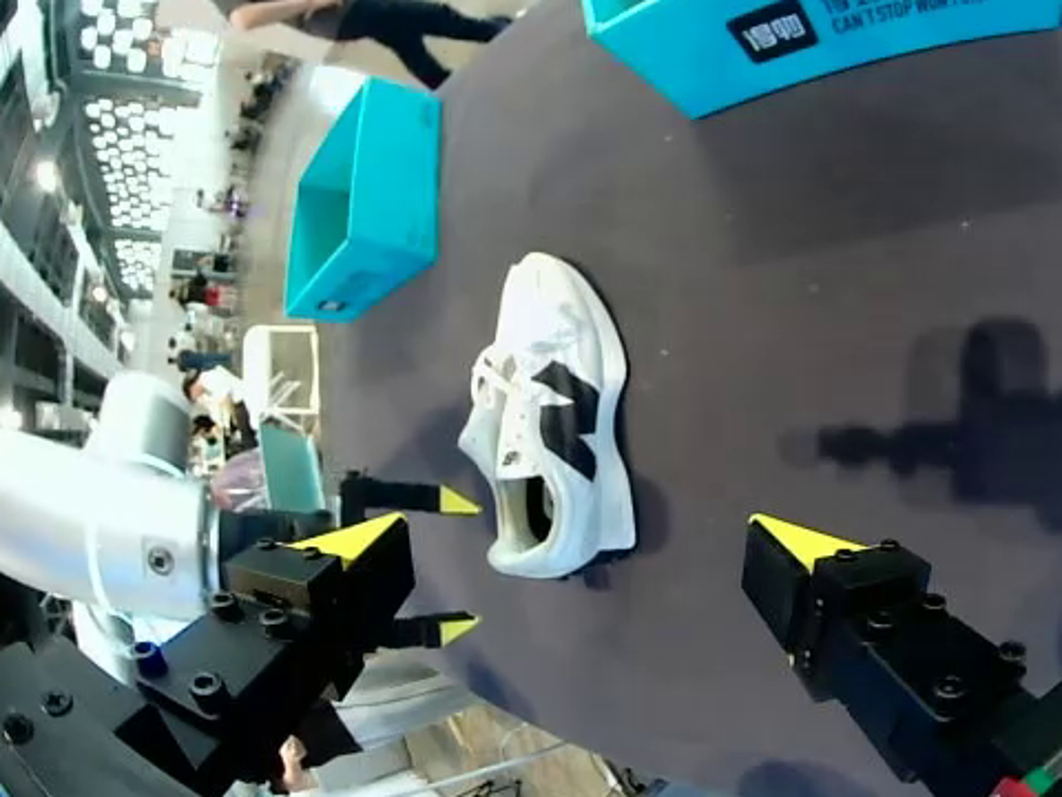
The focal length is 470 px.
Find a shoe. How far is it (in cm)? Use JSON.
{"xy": [545, 386], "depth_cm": 37.2}
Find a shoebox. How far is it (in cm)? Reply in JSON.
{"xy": [363, 206], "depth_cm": 54.5}
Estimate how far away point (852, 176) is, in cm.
27.8
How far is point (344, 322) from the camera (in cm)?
87.5
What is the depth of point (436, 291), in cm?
62.4
